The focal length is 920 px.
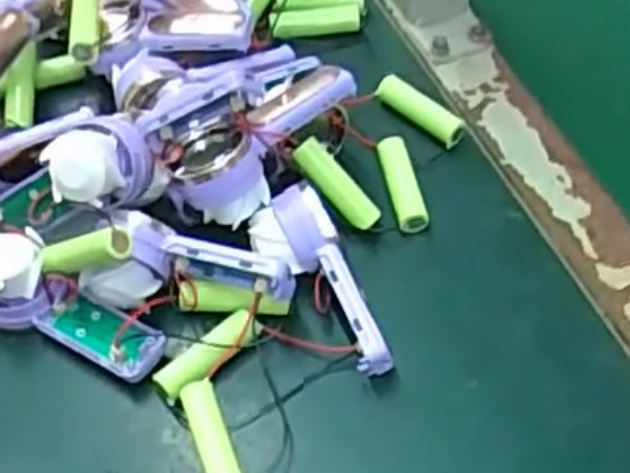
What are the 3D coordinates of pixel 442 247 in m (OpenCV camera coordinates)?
(0.060, 0.005, 0.436)

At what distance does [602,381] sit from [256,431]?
149 mm

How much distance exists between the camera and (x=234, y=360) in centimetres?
40.8

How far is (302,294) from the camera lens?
422 millimetres

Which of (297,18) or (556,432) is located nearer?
(556,432)

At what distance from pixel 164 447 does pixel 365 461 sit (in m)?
0.082

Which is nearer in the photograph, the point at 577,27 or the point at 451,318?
the point at 451,318

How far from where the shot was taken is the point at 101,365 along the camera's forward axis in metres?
0.399

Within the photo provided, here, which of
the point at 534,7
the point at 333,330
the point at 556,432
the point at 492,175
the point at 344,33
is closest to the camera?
the point at 556,432

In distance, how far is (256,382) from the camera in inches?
15.62

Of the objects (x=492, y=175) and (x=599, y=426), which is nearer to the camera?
(x=599, y=426)

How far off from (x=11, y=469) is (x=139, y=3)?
25.9cm

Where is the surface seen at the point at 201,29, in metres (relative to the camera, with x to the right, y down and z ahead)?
(-0.058, -0.107, 0.490)

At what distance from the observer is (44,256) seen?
405 mm

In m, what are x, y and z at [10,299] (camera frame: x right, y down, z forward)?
(-0.131, 0.027, 0.404)

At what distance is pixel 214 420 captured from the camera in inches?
15.15

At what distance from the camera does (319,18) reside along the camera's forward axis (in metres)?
0.525

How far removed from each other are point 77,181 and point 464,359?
17.9cm

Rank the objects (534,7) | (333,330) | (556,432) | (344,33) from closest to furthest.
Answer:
(556,432) < (333,330) < (344,33) < (534,7)

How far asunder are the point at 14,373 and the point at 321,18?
10.00 inches

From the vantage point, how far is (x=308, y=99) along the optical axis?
0.420 m

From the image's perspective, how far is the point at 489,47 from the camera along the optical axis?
51.3 centimetres

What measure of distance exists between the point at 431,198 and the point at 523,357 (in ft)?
0.314
